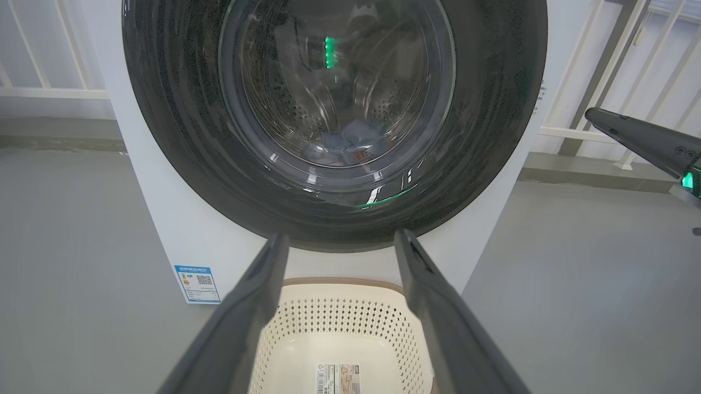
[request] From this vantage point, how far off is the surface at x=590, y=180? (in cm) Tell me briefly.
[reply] The surface at x=590, y=180 has a depth from the camera of 123.2 cm.
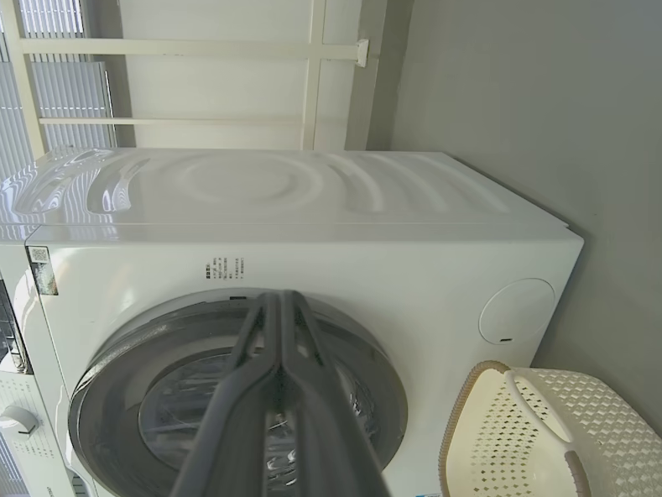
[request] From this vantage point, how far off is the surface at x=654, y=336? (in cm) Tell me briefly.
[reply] The surface at x=654, y=336 has a depth from the camera of 48.9 cm.
